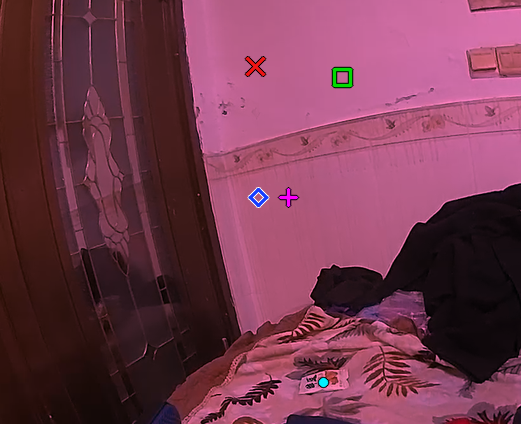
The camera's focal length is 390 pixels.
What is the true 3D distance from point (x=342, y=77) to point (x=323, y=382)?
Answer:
0.91 meters
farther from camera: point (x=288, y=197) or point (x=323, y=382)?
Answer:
point (x=288, y=197)
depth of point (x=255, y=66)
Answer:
1.37 meters
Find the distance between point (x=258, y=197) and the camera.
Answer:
1.45 meters
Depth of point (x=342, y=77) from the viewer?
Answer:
1.18 meters
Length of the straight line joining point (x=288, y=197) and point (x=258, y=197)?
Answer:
0.13 meters
